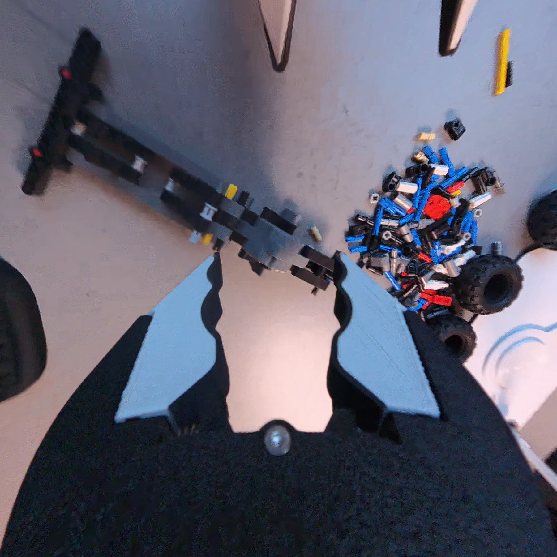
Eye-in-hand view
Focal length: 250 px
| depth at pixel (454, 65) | 7.3 inches |
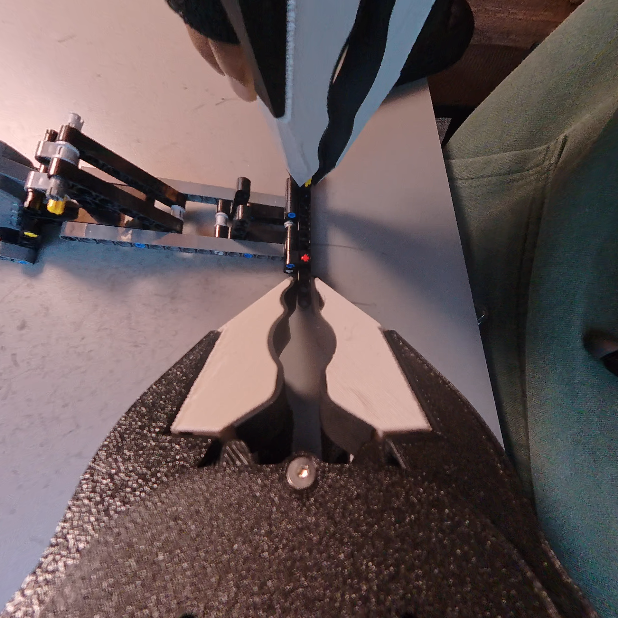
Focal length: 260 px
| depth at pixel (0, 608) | 4.3 inches |
